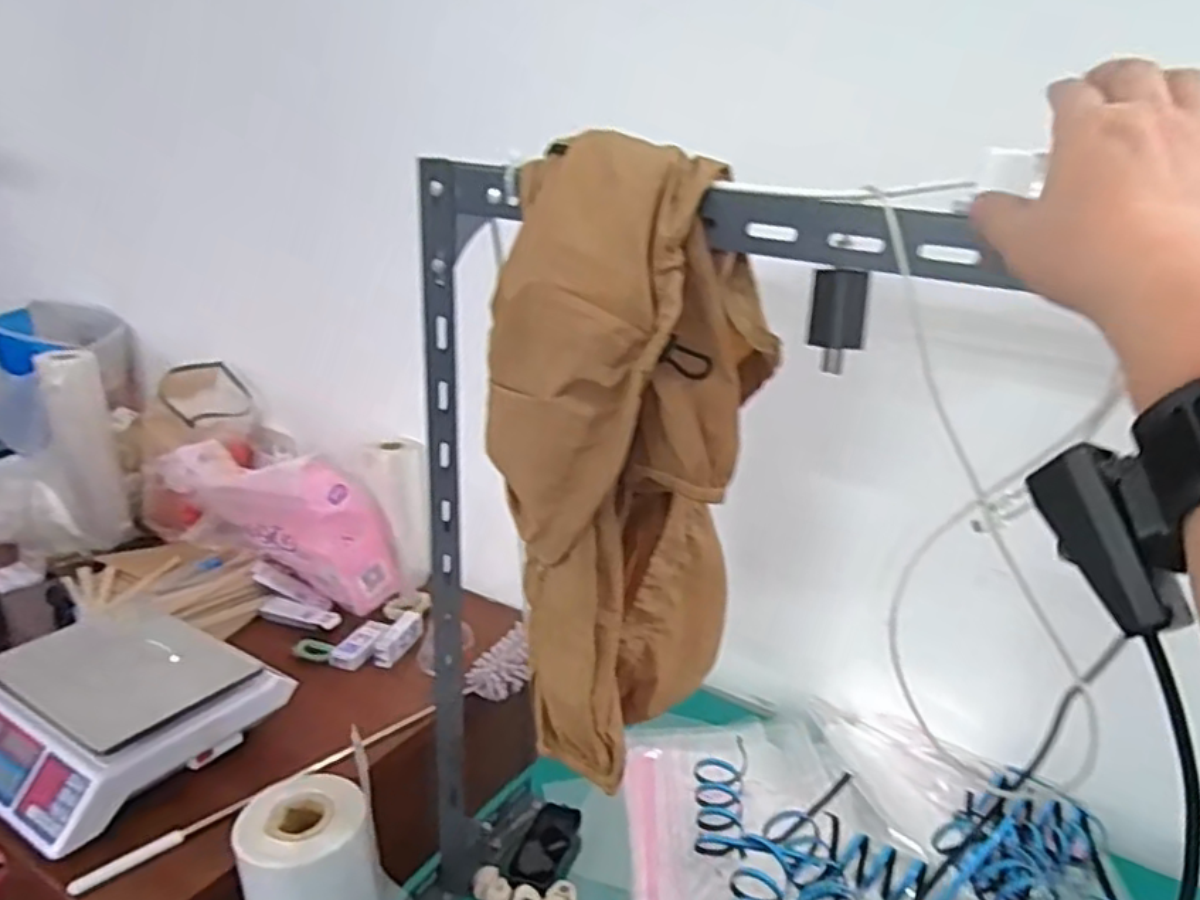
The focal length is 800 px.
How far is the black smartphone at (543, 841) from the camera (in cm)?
87.9
